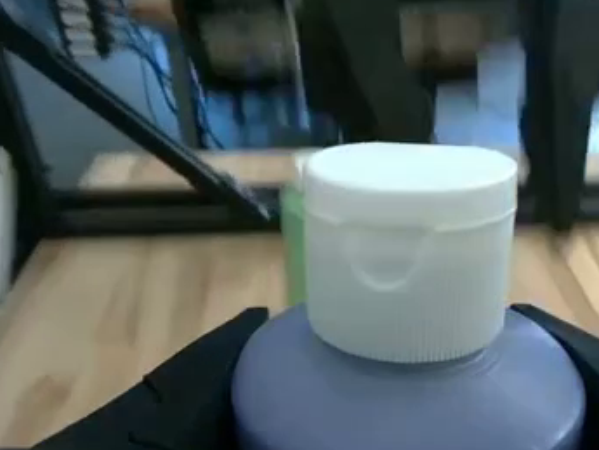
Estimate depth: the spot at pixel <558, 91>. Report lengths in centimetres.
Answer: 15.1 cm
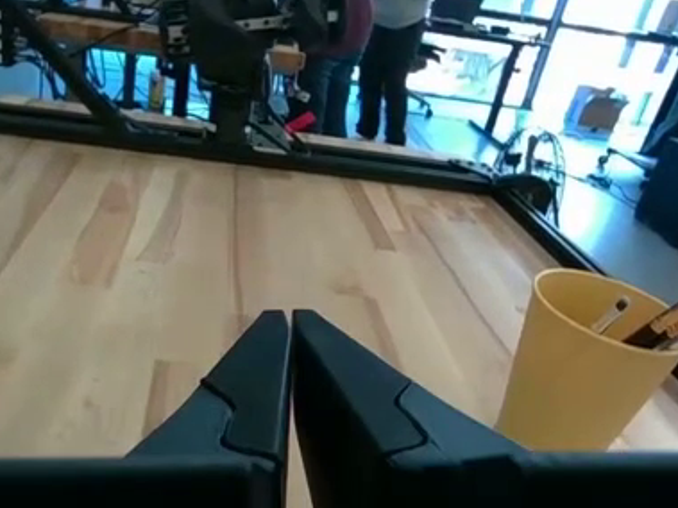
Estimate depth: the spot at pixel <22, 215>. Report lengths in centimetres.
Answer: 50.5 cm
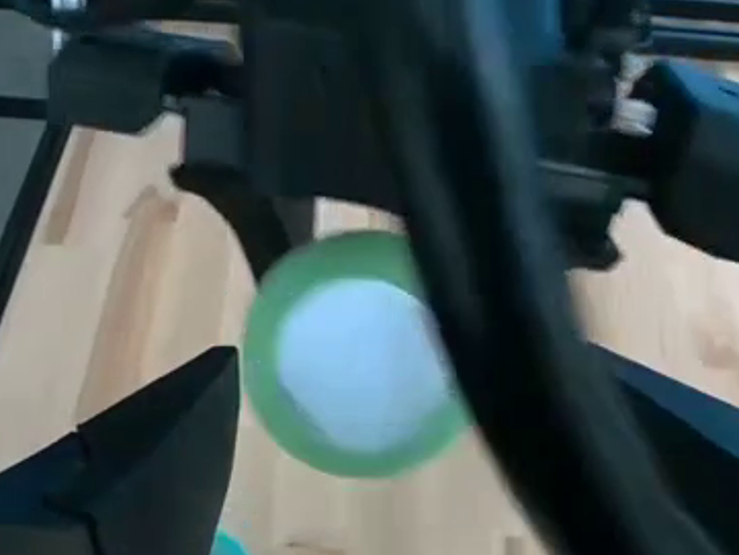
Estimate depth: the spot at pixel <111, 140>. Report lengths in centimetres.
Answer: 50.6 cm
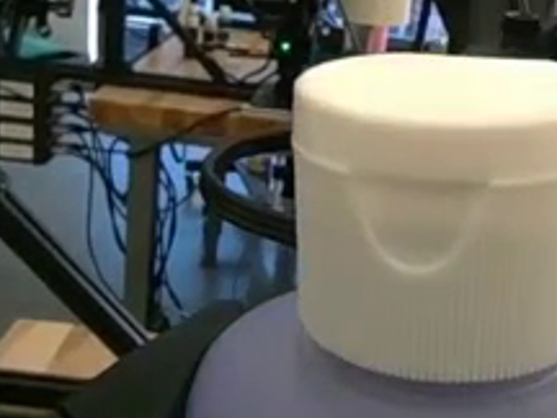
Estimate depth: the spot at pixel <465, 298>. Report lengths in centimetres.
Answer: 6.4 cm
